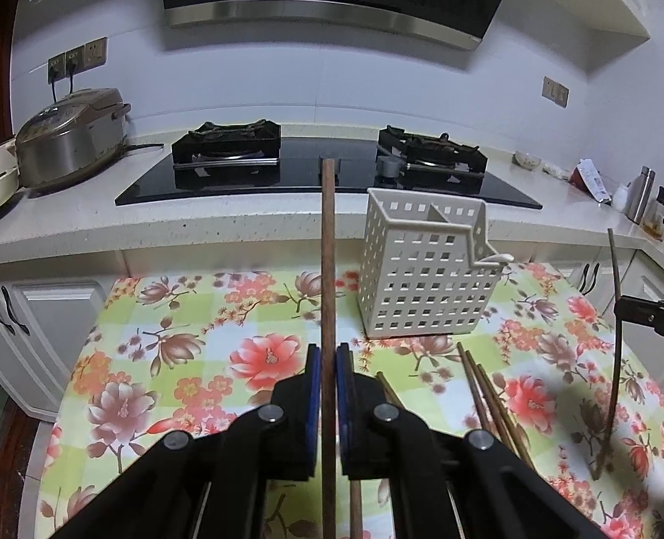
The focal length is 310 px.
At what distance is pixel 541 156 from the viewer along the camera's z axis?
3.388ft

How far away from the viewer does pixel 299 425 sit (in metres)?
0.077

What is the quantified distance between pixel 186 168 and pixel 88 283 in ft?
0.913

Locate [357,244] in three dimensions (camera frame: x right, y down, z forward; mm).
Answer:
(36, -35, 429)

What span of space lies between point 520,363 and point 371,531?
26.3cm

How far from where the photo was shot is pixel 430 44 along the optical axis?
29.58 inches

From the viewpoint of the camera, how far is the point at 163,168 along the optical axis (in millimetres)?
517

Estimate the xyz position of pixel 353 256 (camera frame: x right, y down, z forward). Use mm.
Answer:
(32, -19, 443)

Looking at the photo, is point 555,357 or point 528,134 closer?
point 555,357

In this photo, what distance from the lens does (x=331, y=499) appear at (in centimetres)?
10.1

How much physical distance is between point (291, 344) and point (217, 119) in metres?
0.777

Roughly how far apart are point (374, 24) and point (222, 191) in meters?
0.674

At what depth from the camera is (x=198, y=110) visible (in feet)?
2.516

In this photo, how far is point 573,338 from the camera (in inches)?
13.73

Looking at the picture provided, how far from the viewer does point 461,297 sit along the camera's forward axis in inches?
12.29

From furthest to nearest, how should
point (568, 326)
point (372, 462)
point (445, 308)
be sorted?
1. point (568, 326)
2. point (445, 308)
3. point (372, 462)

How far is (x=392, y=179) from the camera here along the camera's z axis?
0.510 m

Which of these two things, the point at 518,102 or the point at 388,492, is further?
the point at 518,102

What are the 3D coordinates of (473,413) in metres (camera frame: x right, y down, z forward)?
(0.141, 0.142, 0.254)

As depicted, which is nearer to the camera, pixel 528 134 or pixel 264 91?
pixel 264 91

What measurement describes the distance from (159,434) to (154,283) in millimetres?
240

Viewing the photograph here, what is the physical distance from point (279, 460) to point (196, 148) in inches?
22.48

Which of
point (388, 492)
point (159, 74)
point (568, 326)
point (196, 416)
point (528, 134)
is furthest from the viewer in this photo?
point (528, 134)
